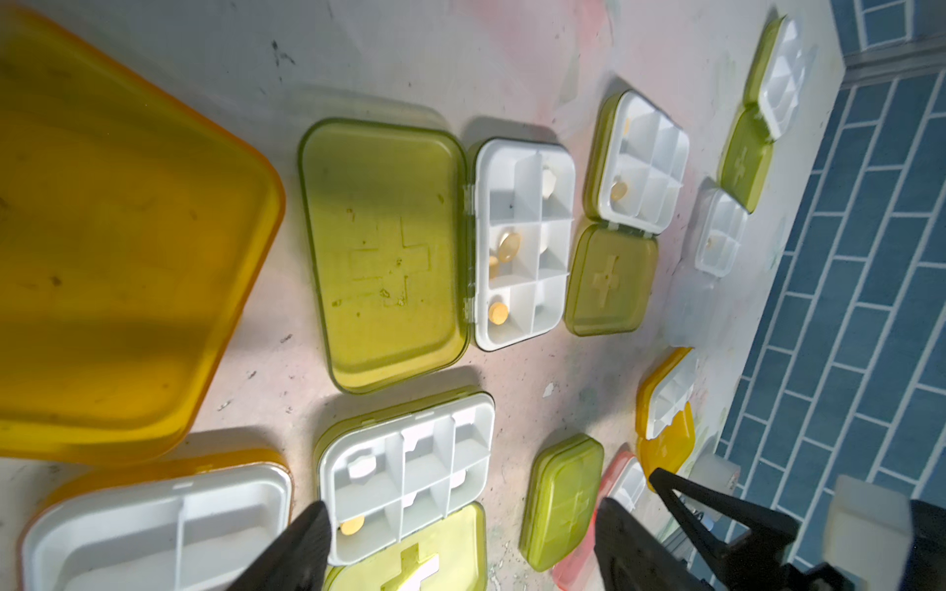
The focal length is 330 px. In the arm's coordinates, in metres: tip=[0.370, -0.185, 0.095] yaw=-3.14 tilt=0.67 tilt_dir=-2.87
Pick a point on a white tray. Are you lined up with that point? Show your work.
White tray: pixel (402, 471)
Going straight down, the gripper lands at: (363, 393)
Error right in the picture ≈ 0.013 m
Error up in the picture ≈ -0.040 m
Picture right, in the arm's axes = (cos(yaw), sin(yaw)) = (cos(-3.14), sin(-3.14)) = (-1.000, -0.002)
Picture up, in the arm's axes = (-sin(yaw), cos(yaw)) = (0.002, -1.000)
Move = error right × picture right + error up × picture up = 0.013 × (-1.000, -0.002) + (-0.040) × (0.002, -1.000) = (-0.013, 0.040) m
Goal = tip + move = (0.370, -0.185) + (-0.013, 0.040) = (0.357, -0.145) m
Distance to move = √((-0.013)² + 0.040²) = 0.042 m
Lined up (within 0.02 m)? 0.042 ≥ 0.02, so no
